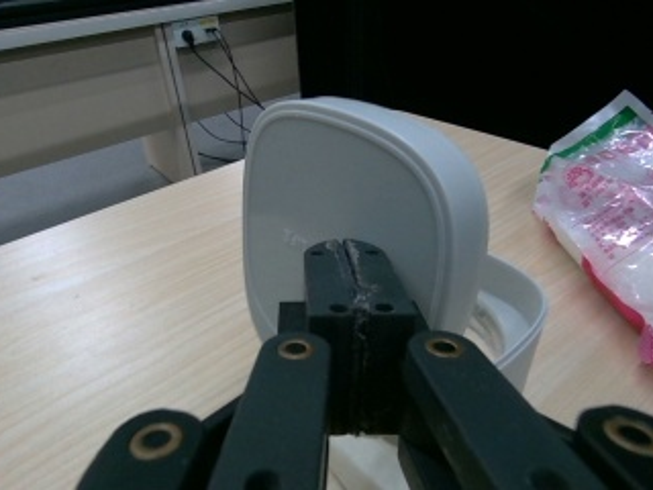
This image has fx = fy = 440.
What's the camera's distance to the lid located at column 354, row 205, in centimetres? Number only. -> 12.1
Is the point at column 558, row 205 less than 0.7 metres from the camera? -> Yes
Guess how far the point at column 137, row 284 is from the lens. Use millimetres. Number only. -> 340
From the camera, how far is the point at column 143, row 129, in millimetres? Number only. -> 1581
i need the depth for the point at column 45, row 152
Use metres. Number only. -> 1.430
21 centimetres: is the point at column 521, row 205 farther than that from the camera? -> Yes
